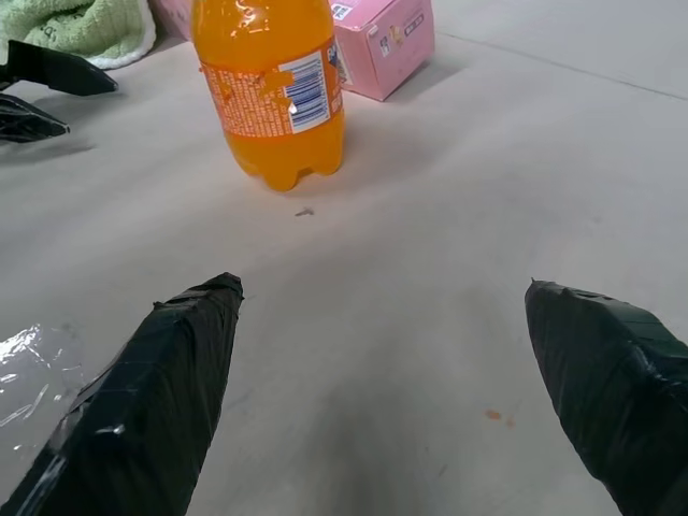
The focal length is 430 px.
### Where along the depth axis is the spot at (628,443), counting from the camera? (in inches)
About 2.6 in.

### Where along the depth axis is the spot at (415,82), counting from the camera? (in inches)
About 11.0 in.

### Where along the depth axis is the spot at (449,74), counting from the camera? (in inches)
About 11.1 in.

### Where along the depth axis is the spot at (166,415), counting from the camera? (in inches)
About 2.5 in.

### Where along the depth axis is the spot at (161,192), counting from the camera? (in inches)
About 9.2 in.

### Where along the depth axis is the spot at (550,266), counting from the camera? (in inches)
About 6.4 in.

